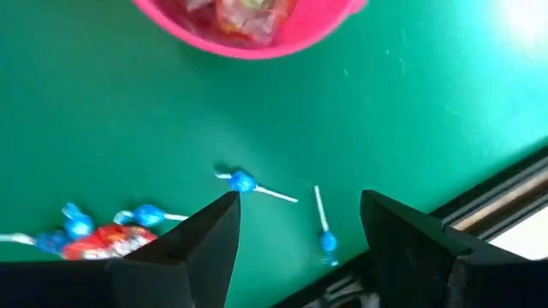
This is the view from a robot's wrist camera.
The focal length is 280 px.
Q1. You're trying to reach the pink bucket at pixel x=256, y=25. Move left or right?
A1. Left

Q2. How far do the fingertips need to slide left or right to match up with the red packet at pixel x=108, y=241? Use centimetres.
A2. Left 17.1 centimetres

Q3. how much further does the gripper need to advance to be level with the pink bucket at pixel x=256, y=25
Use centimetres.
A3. Roughly 10.4 centimetres

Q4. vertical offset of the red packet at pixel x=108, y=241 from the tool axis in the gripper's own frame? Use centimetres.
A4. Down 11.1 centimetres

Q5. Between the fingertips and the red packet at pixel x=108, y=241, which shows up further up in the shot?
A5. The fingertips

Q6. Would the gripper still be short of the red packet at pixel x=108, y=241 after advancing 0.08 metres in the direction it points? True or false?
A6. True

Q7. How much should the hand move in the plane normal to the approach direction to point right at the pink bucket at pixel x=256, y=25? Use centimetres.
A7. Left 2.5 centimetres, then up 7.2 centimetres

